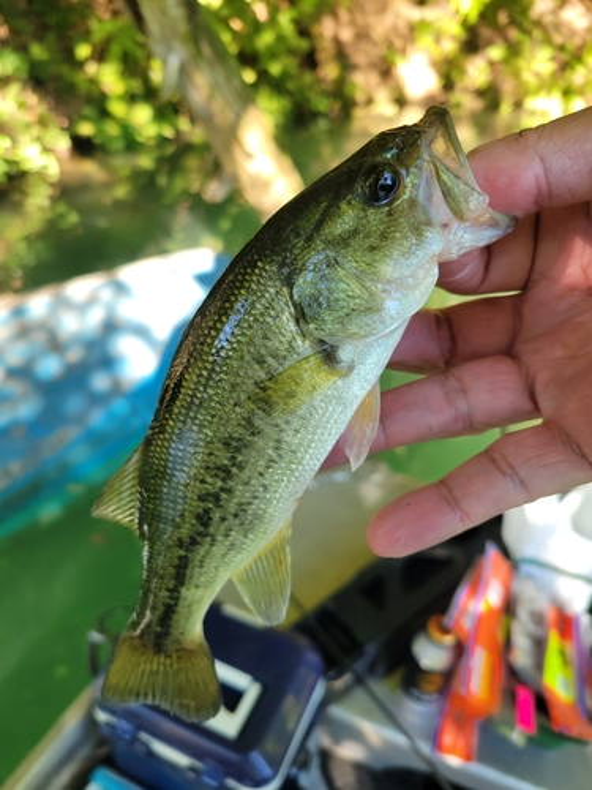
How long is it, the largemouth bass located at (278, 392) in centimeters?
around 22.5 centimeters
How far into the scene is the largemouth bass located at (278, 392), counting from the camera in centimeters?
around 24.3 centimeters
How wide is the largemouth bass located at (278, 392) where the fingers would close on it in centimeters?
around 7.1 centimeters
